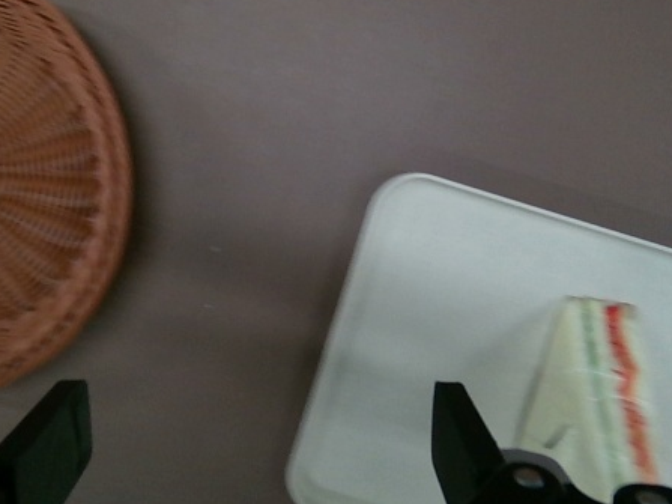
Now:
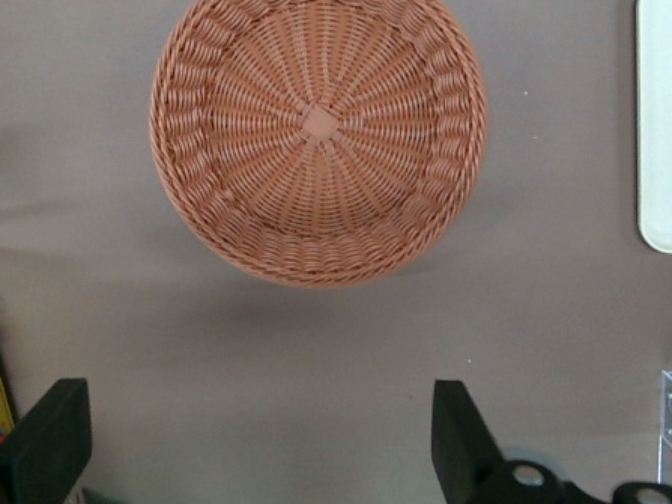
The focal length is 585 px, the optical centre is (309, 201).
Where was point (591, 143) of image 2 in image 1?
[271, 342]
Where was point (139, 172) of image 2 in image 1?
out of view
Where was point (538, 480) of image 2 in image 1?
on the gripper
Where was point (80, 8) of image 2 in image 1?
out of view
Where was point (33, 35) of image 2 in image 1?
out of view
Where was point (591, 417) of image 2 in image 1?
out of view
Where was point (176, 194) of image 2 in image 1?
out of view
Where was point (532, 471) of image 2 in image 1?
on the gripper
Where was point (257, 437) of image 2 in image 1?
out of view
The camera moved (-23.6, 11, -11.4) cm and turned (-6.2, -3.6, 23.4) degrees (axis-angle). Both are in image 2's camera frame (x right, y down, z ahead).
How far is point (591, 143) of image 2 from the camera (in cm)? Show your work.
In image 1: (271, 342)
Lens distortion: small
Without the rotation = (271, 342) rotated by (6.2, 3.6, -23.4) degrees = (353, 274)
Shift in x = 353 - 591 = -238 px
Pixels from centre = 353 - 309 = 44 px
Depth = (focal length · move right - pixels from centre · move ahead) / shift = (585 · (-23.6) - 44 · (-11.4)) / (-238) = (-13806 - (-501.6)) / (-238) = -13304.4 / (-238) = 55.9 cm
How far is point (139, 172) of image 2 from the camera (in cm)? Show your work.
In image 1: out of view, so can't triangulate
Depth ≈ 57.8 cm
